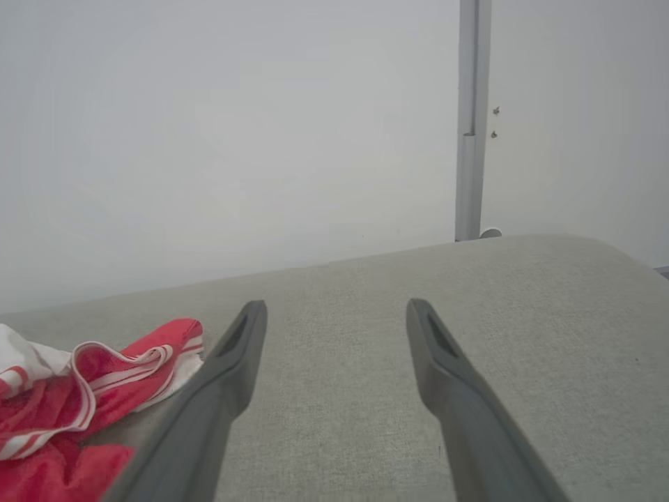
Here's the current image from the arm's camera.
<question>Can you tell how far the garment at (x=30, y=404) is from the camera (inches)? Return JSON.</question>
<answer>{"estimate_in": 7.9}</answer>
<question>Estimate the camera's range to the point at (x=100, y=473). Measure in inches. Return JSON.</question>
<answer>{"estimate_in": 7.6}</answer>
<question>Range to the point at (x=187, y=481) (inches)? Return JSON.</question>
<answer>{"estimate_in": 2.5}</answer>
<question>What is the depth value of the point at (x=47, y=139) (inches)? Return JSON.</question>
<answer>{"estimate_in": 20.1}</answer>
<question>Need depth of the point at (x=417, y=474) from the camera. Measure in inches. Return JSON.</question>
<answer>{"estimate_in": 8.5}</answer>
